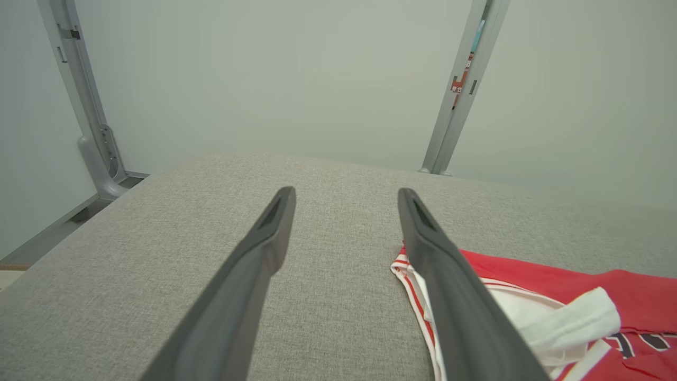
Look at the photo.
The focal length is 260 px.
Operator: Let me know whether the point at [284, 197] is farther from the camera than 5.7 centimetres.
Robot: Yes.
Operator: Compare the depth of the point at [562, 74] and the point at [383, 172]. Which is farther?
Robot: The point at [562, 74].
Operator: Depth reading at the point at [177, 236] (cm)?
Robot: About 25.9 centimetres.
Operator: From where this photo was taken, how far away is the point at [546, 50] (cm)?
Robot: About 58.9 centimetres.
